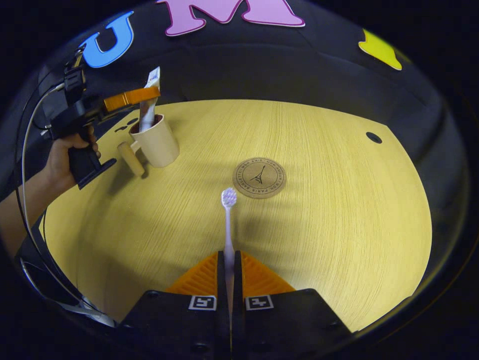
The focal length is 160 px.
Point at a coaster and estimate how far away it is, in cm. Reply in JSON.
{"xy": [258, 175], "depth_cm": 26.1}
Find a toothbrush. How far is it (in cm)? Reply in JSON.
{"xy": [229, 196], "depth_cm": 18.4}
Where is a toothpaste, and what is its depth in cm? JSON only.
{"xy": [147, 105], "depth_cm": 22.4}
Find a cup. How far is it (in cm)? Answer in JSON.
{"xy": [154, 140], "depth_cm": 25.6}
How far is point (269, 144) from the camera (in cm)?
30.9
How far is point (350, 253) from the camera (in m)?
0.155
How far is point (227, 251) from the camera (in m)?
0.136
